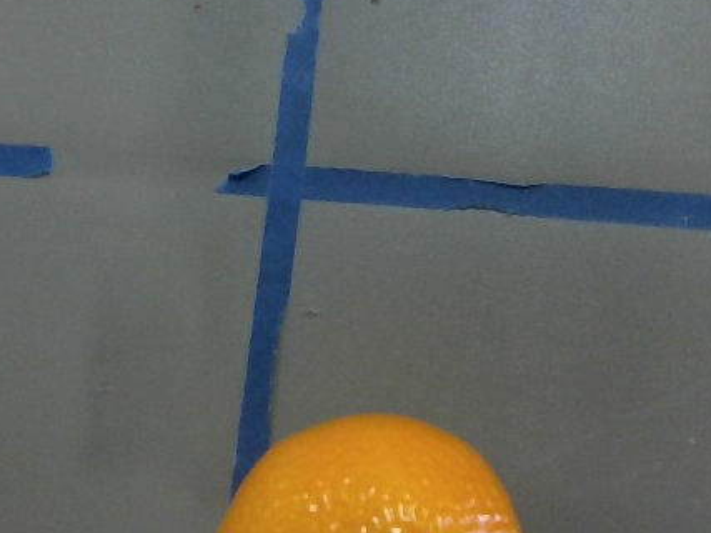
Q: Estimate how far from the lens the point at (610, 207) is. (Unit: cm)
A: 21.6 centimetres or so.
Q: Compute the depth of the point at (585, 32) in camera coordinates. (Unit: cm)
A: That's 22.2 centimetres.
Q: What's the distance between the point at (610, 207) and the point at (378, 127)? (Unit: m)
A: The distance is about 0.070 metres.
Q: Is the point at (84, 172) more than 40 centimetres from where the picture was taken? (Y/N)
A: N
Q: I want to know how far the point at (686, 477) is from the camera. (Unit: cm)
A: Close to 20.7 centimetres.
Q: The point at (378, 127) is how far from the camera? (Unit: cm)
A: It's 22.5 centimetres away.
